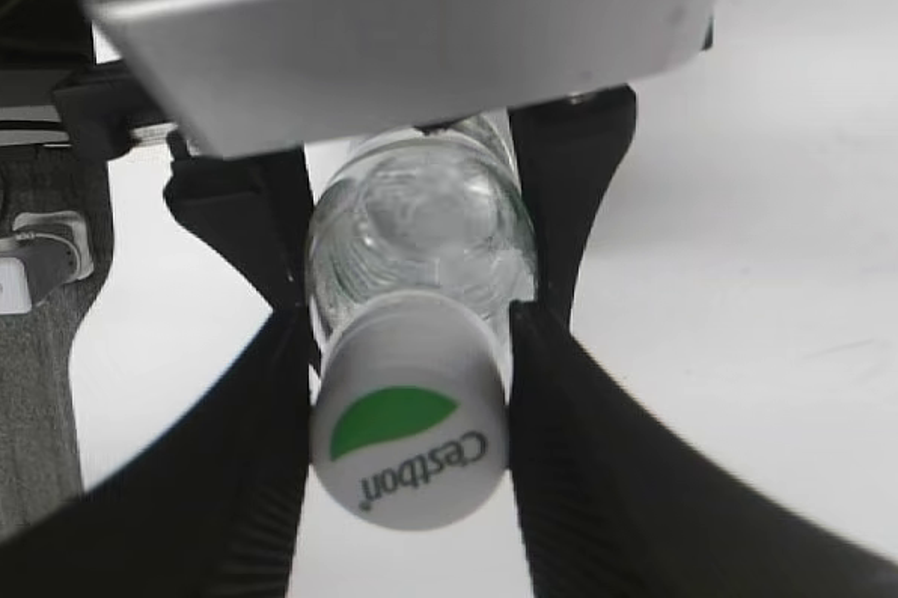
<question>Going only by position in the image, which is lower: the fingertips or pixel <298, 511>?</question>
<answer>pixel <298, 511></answer>
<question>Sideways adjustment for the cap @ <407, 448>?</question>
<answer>0.1 cm left</answer>
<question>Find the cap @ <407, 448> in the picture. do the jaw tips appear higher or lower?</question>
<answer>higher</answer>
